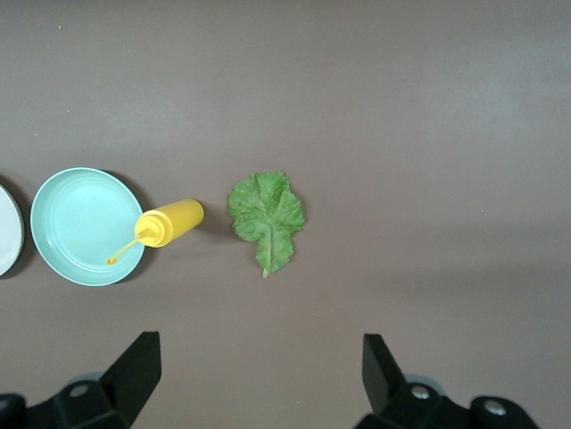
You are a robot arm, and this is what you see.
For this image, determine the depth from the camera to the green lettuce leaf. 0.544 m.
